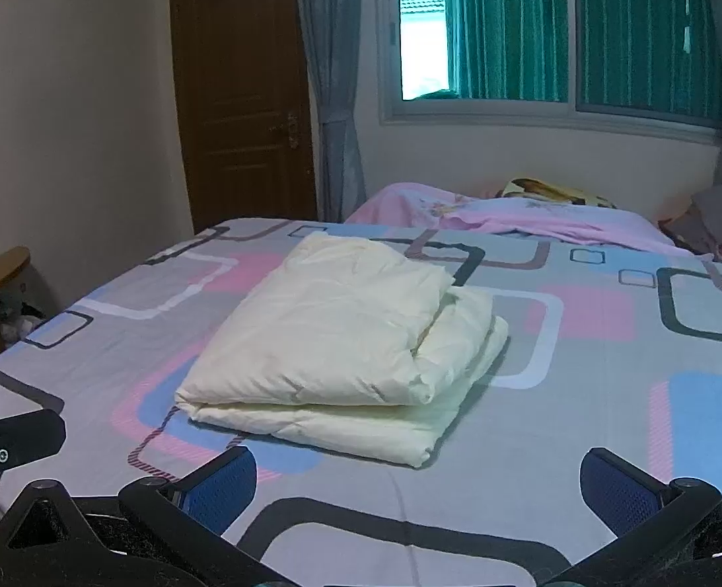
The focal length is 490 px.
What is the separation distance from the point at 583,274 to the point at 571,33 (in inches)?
69.25

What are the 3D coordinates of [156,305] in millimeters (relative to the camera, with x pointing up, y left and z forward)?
(-13, 305, 686)

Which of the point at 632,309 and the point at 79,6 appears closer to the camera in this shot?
the point at 632,309

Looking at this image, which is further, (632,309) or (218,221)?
(218,221)

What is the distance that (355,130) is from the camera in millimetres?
2314

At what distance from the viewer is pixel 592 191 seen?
2.030 metres

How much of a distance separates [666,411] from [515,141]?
76.48 inches

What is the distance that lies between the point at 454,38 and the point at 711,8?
123.5 centimetres

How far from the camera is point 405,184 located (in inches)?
62.69

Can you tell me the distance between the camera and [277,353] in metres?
0.469

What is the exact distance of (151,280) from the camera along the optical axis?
778 mm

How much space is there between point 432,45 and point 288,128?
817 mm

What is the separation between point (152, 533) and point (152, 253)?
9.314 feet

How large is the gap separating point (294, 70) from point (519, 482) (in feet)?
7.705

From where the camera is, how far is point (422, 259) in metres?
0.787

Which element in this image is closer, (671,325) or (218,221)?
(671,325)

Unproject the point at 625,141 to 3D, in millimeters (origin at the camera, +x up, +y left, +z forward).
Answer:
(712, -1167, 1914)

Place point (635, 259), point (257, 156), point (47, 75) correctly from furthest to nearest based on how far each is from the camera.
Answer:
point (257, 156) → point (47, 75) → point (635, 259)

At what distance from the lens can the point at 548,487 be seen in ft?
1.078

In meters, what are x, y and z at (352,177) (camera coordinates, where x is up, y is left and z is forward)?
(0.556, 0.048, 2.321)

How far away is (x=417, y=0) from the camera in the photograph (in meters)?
2.041

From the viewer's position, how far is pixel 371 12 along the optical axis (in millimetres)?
2088

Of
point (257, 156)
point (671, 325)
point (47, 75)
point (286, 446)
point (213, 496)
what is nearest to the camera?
point (213, 496)
